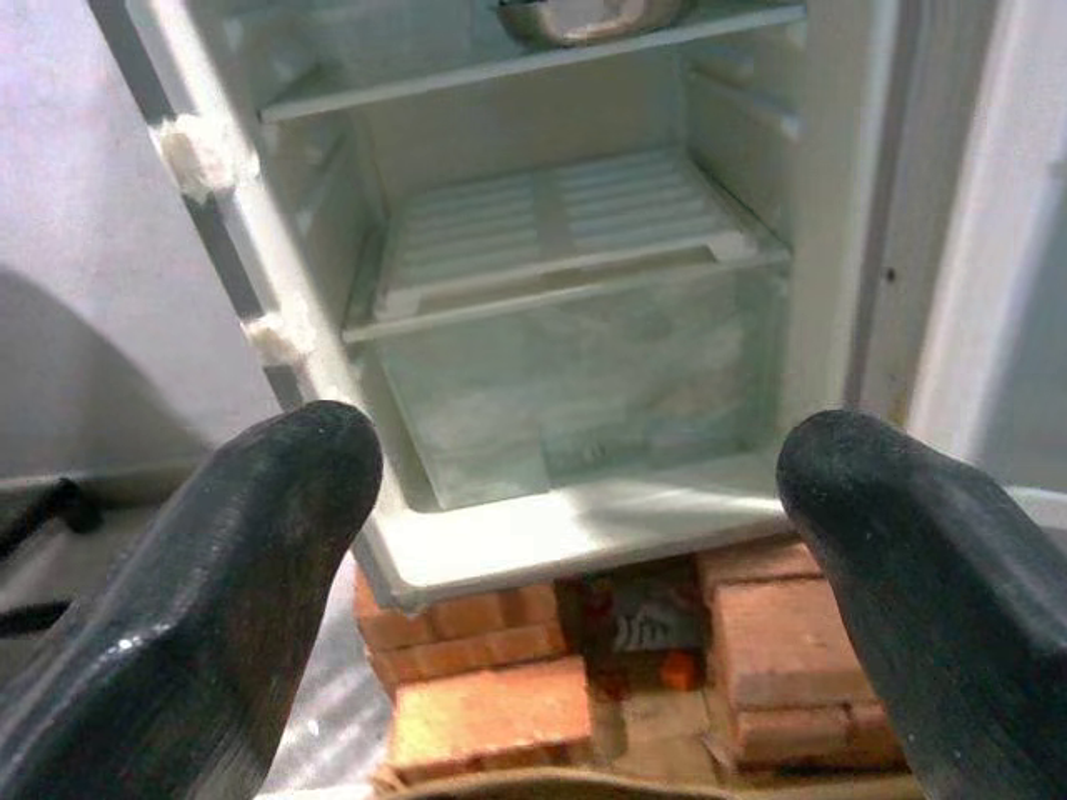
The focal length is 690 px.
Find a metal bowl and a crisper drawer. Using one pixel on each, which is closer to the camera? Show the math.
Metal bowl: pixel (539, 24), depth ≈ 47.0 cm
Crisper drawer: pixel (654, 375), depth ≈ 64.9 cm
Comparison: 47.0 < 64.9
Closer to the camera: metal bowl
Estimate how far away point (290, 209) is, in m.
0.506
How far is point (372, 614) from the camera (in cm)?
68.1
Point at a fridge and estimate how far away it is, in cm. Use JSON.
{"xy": [587, 267], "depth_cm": 57.8}
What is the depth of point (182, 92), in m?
0.386
